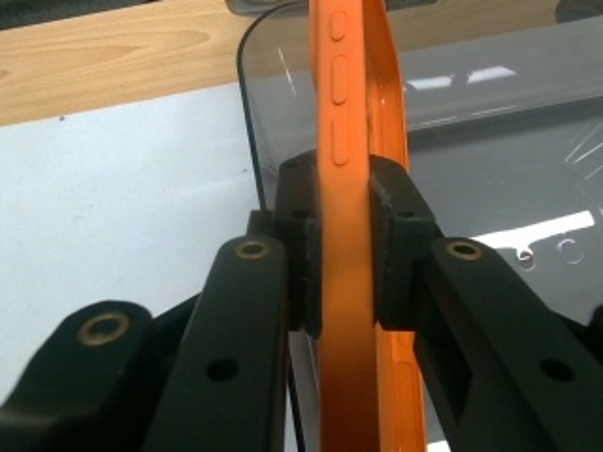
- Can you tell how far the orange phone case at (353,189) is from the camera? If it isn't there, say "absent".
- 9.5 centimetres.
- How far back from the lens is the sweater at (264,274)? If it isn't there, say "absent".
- absent
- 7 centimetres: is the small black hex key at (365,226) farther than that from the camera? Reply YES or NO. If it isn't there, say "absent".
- absent
